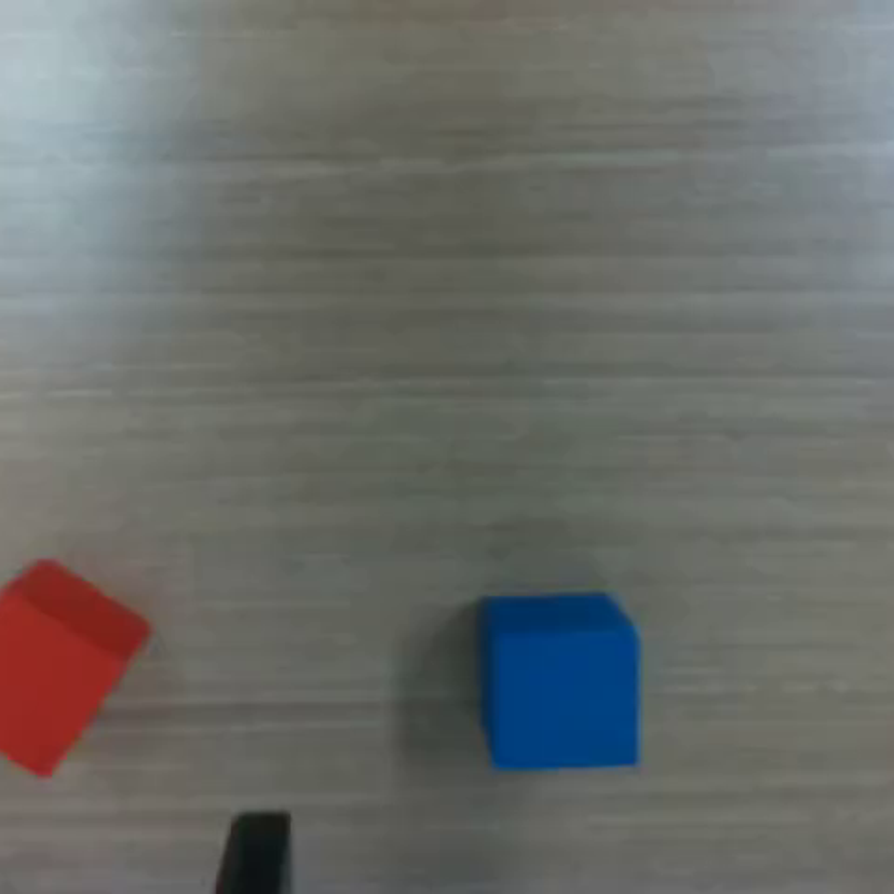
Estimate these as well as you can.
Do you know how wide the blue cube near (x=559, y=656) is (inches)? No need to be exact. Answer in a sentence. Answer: Width-wise, the blue cube near (x=559, y=656) comes in at 1 inch.
